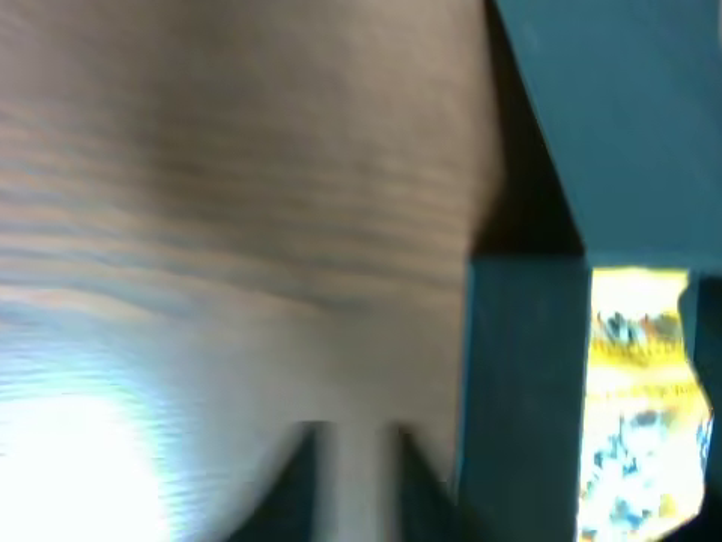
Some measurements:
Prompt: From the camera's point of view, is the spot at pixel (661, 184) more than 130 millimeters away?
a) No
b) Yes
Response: b

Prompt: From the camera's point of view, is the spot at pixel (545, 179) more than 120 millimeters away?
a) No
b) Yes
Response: b

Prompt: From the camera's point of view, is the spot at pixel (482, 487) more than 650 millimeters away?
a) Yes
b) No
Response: b

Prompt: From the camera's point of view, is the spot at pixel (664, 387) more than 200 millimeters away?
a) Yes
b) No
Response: a

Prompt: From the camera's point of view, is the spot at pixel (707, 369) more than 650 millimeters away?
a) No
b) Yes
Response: a

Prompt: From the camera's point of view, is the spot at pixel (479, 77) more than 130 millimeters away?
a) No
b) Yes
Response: b

